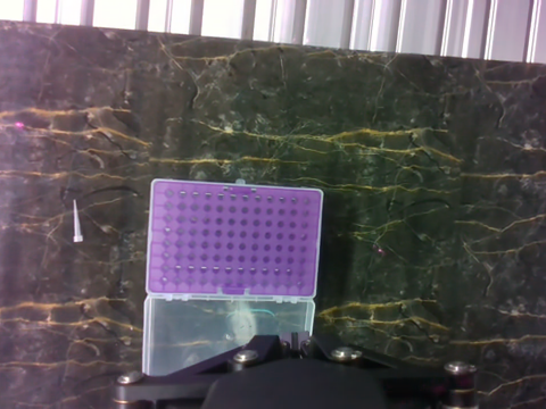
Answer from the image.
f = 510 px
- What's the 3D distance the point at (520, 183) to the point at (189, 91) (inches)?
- 11.3 inches.
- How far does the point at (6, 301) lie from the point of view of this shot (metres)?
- 0.401 metres.
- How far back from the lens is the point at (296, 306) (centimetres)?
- 40.5 centimetres.
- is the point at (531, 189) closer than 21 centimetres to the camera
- No.
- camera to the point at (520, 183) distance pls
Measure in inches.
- 17.1 inches.
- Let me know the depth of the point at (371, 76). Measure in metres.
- 0.414 metres.
